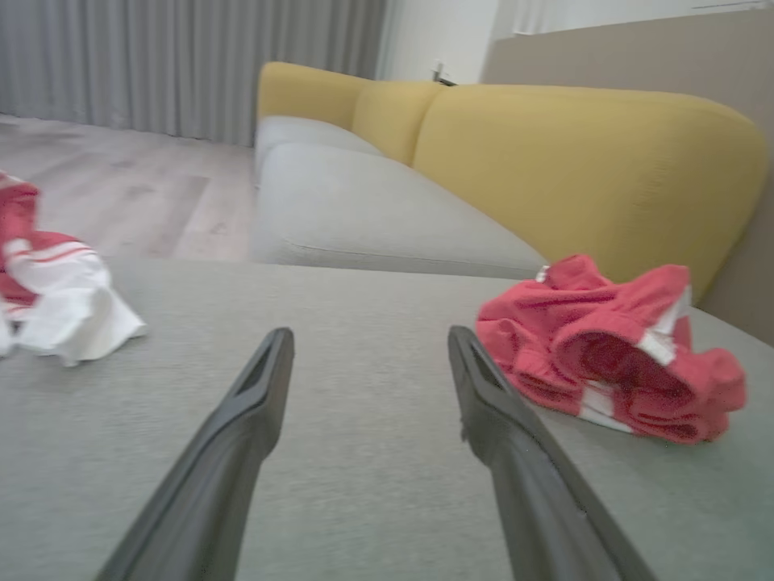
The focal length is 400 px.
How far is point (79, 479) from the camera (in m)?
0.173
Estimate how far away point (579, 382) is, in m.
0.261
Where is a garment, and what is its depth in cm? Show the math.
Pixel: (610, 356)
Opposite edges: (597, 423), (628, 281)
Span in the image = sqrt((628 - 597)^2 + (423 - 281)^2) = 145 px
Real span ≈ 9.9 cm
Depth = focal length * real span / span in the image = 400 * 9.9 / 145 = 27.3 cm
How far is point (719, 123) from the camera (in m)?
0.651
